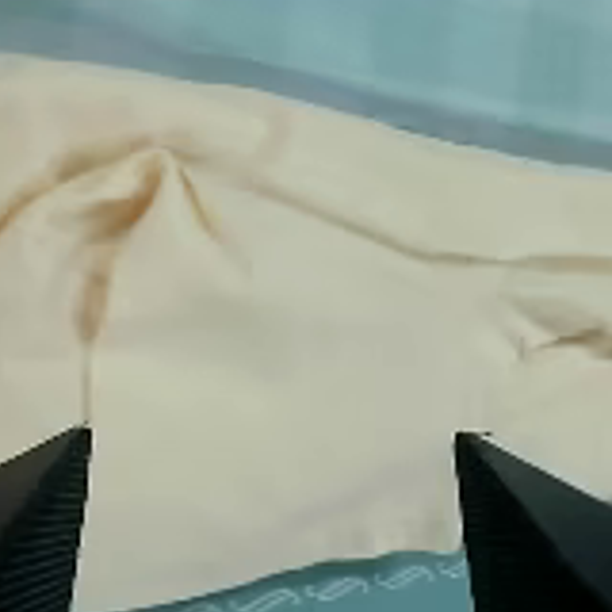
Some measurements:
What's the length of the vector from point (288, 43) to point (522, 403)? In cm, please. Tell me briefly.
Straight-line distance, point (288, 43) to point (522, 403): 19.2 centimetres.
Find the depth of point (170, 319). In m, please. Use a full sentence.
In this image, the depth of point (170, 319) is roughly 0.325 metres.
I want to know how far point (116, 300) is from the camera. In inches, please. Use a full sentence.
Point (116, 300) appears at a camera distance of 12.4 inches.
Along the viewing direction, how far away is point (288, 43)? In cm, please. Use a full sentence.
From the lens, point (288, 43) is about 34.3 centimetres away.
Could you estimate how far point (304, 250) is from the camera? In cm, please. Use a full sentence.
The z-distance from the camera to point (304, 250) is 35.0 centimetres.
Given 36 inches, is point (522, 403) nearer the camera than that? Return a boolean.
true
